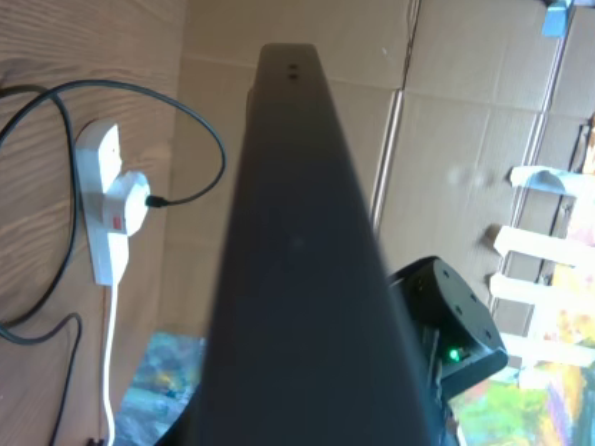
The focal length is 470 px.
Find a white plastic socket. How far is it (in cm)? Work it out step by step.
Position in the image: (115, 193)
Opposite edges: (84, 206), (146, 197)
Apparent size = √((146 - 84)² + (206 - 197)²) = 63 px
Physical size ≈ 6.3 cm
Distance from the camera = focal length · physical size / apparent size = 470 · 6.3 / 63 = 47.0 cm
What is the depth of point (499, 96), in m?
0.96
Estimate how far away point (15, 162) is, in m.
0.34
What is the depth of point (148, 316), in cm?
89.9
